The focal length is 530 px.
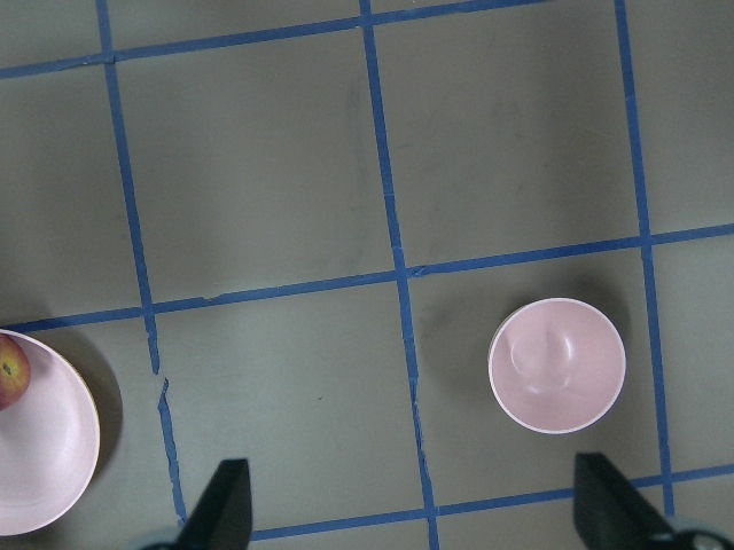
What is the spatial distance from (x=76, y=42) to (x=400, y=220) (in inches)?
13.36

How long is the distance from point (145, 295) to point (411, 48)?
33.9 centimetres

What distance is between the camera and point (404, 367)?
20.21 inches

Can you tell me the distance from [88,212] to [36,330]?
12.5 centimetres

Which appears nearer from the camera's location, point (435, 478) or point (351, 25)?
point (351, 25)

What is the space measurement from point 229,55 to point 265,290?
0.219m

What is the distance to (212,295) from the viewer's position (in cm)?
50.5

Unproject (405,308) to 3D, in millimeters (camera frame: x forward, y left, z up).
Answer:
(509, -35, -31)

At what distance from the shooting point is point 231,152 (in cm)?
49.5

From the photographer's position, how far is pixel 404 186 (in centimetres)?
49.9

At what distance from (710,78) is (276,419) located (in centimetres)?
52.1

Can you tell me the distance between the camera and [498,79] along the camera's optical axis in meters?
0.492

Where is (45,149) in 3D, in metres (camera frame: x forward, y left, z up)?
(0.493, 0.300, 0.118)

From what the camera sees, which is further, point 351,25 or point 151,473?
point 151,473

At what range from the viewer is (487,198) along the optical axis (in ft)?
1.644

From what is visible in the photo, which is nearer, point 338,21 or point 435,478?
point 338,21

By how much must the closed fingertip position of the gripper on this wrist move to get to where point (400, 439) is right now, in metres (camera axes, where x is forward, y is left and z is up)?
(0.359, -0.019, -0.101)

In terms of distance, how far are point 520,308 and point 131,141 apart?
1.269ft

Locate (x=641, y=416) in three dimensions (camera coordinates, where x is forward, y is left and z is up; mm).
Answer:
(521, -268, -137)

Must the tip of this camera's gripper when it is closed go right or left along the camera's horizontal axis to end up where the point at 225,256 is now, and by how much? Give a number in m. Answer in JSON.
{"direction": "left", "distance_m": 0.147}

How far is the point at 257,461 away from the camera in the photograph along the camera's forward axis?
519 mm

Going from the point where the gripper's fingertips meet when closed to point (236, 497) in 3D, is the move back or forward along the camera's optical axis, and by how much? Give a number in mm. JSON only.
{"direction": "back", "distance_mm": 28}

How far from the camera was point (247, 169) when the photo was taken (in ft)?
1.628

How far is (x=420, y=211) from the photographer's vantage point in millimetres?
501

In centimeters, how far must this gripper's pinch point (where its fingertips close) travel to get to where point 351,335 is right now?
35.1
